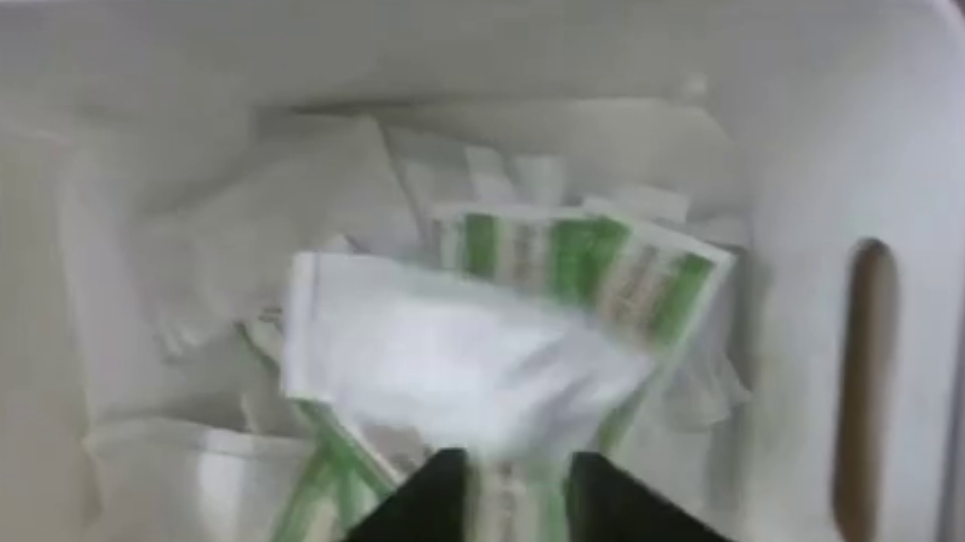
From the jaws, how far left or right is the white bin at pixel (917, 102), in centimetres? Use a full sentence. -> The lateral shift required before the jaws line up with the white bin at pixel (917, 102) is 5.7 centimetres right.
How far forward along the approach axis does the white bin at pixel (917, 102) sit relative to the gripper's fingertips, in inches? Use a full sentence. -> Along the gripper's pointing direction, the white bin at pixel (917, 102) lies ahead of the fingertips by 0.6 inches.
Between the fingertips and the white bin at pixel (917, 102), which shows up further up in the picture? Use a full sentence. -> In the picture, the white bin at pixel (917, 102) appears further up.
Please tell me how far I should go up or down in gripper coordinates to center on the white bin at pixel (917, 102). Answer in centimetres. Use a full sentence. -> The gripper's vertical error to the white bin at pixel (917, 102), expressed in its own frame, is 5.7 centimetres up.
